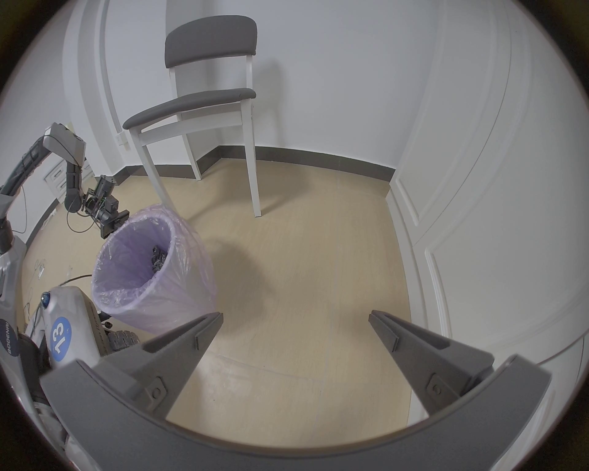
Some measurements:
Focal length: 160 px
What is the direct line distance between pixel [321, 138] and pixel [239, 169]?
A. 80 millimeters
B. 148 millimeters
C. 274 millimeters
D. 507 millimeters
Answer: D
How far is pixel [381, 99] from pixel [347, 224]?
A. 2768 millimeters
B. 1710 millimeters
C. 652 millimeters
D. 1056 millimeters
Answer: C
What's the z-distance of pixel [336, 239] from the camera?
A. 1353 millimeters
B. 374 millimeters
C. 574 millimeters
D. 881 millimeters
Answer: C
Could you check which is nearer to the camera, pixel [285, 313] or pixel [381, 99]?
A. pixel [285, 313]
B. pixel [381, 99]
Answer: A
Find the distance between pixel [239, 169] and the camera.
A. 452 millimeters
B. 878 millimeters
Answer: B
Would pixel [347, 224] be farther from the viewpoint than pixel [268, 305]?
A. No
B. Yes
Answer: B
